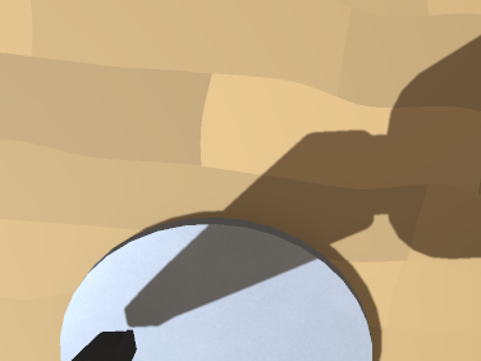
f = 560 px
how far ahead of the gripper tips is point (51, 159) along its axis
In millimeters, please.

roughly 10 mm

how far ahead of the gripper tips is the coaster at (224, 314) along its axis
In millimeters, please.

roughly 6 mm

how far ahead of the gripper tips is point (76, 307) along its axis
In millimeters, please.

roughly 6 mm

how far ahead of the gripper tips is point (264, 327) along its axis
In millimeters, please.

roughly 6 mm

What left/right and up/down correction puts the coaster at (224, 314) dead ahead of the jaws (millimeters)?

left 28 mm; up 1 mm

